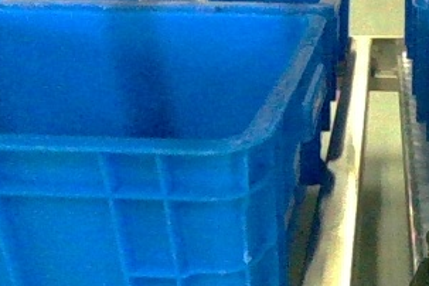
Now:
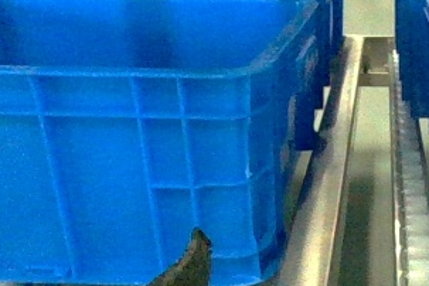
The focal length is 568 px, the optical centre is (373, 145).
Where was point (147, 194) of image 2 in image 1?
[125, 284]
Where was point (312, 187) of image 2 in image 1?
[320, 238]
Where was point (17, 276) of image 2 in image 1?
out of view
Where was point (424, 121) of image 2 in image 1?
out of view
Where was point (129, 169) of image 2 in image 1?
[102, 255]
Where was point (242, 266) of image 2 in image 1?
out of view
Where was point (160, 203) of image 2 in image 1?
out of view
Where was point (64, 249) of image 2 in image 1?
out of view
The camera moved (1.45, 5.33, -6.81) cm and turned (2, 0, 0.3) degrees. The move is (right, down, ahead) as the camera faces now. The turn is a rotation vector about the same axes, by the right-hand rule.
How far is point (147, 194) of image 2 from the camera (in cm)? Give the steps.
Same point in image 1: (125, 284)
Lens distortion: small
With the camera's turn undone = (125, 284) rotated by (-2, 0, -0.3) degrees = (123, 307)
Disparity in y = 307 − 194 = 113 px
Pixels from centre = 307 − 145 = 162 px
Depth = (focal length × move down − pixels from centre × move ahead) ÷ disparity = (568 × 5.33 − 162 × (-6.81)) ÷ 113 = (3027.44 − (-1103.22)) ÷ 113 = 4130.66 ÷ 113 = 36.6 cm
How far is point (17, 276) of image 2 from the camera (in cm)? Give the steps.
Same point in image 1: out of view, so can't triangulate
Depth ≈ 39.1 cm
